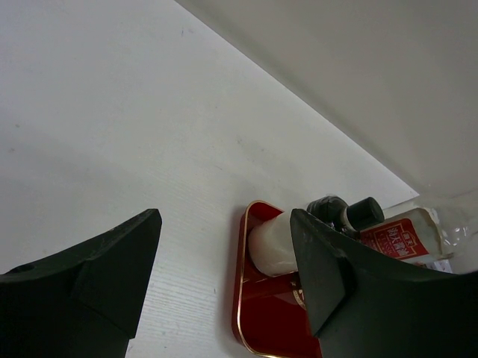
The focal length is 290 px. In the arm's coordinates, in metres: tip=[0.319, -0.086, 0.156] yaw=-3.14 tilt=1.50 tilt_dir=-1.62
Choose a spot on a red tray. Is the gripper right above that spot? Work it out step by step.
Red tray: pixel (269, 316)
Going straight down, the gripper lands at: (123, 278)
Error right in the picture ≈ 0.164 m
Error up in the picture ≈ -0.012 m
Picture right, in the arm's axes = (cos(yaw), sin(yaw)) = (cos(-3.14), sin(-3.14)) = (-1.000, -0.002)
Picture up, in the arm's axes = (-sin(yaw), cos(yaw)) = (0.002, -1.000)
Move = error right · picture right + error up · picture up = 0.164 · (-1.000, -0.002) + (-0.012) · (0.002, -1.000) = (-0.164, 0.012) m
Goal = tip + move = (0.319, -0.086) + (-0.164, 0.012) = (0.155, -0.074) m
Length of the move = √((-0.164)² + 0.012²) = 0.164 m
Lined up (within 0.02 m)? 0.164 ≥ 0.02, so no
